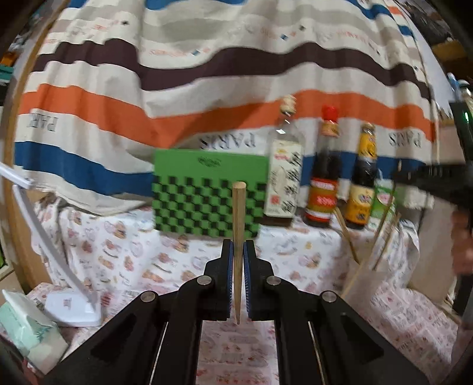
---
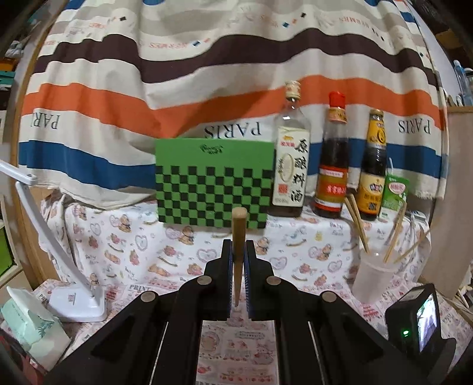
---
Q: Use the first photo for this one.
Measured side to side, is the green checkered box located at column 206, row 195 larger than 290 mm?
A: no
